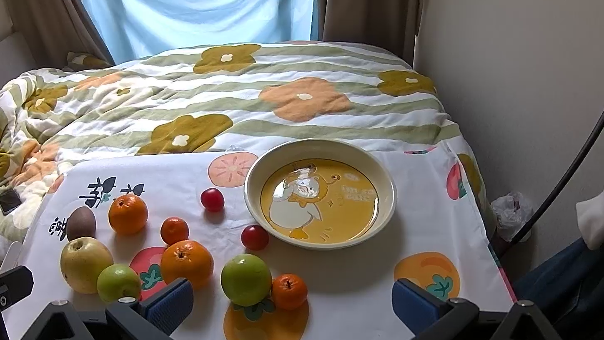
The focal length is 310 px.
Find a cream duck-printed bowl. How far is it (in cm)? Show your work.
Location: (385, 185)
Opposite edges: (244, 189), (396, 200)
Size in pixels = √((396 − 244)² + (200 − 189)²) = 152 px
Real size ≈ 19.7 cm
Depth = focal length × real size ÷ size in pixels = 310 × 19.7 ÷ 152 = 40.2 cm
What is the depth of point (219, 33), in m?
1.468
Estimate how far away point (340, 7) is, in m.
1.259
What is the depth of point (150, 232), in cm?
39.9
